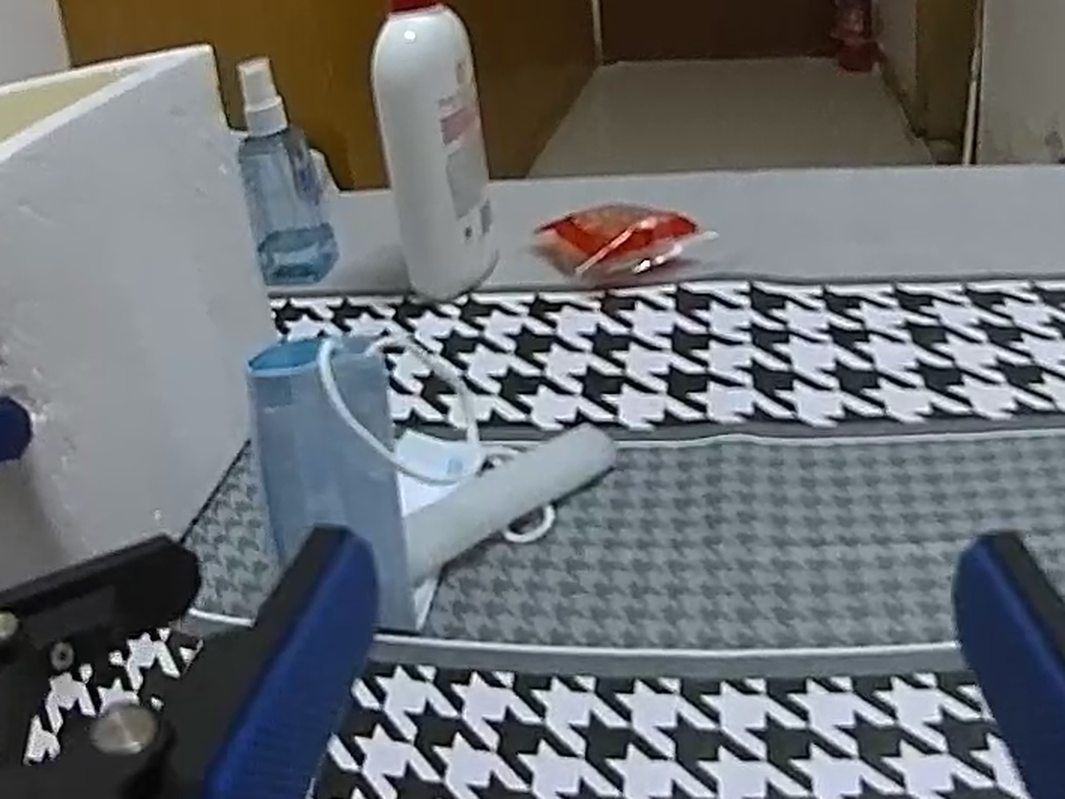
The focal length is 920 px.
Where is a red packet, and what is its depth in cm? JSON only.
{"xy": [618, 238], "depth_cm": 46.4}
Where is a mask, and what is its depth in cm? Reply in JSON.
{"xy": [340, 464], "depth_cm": 25.5}
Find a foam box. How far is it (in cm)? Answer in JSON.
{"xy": [32, 298], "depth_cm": 22.3}
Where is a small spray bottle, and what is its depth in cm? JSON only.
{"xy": [283, 193], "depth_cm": 48.5}
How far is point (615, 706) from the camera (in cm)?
24.2
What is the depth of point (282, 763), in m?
0.078
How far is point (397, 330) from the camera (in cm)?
44.8
